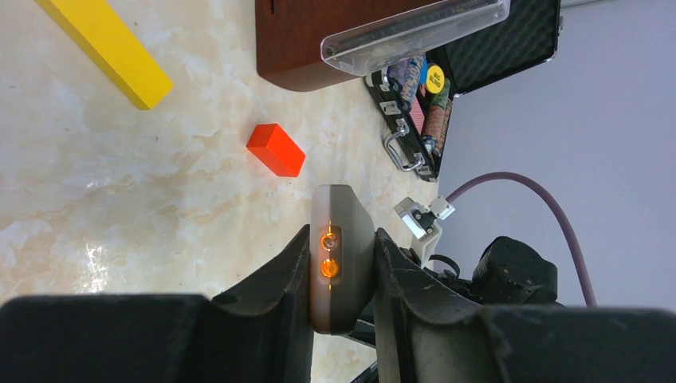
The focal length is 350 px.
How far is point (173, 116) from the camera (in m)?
0.244
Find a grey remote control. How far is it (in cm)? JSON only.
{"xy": [341, 274], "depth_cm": 10.4}
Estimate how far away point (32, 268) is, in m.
0.181
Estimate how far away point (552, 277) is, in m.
0.324
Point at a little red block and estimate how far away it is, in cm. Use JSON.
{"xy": [275, 149], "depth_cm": 29.9}
